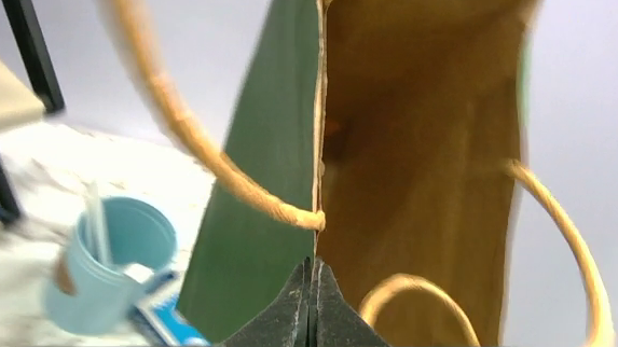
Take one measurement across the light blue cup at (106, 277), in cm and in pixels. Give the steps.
Physical size ≈ 17.9 cm
Edges: (78, 333), (145, 201)
Size in pixels = √((145 − 78)² + (333 − 201)²) = 148 px
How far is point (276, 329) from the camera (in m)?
0.087
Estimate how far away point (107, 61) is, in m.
0.611
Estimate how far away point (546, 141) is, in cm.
58.8
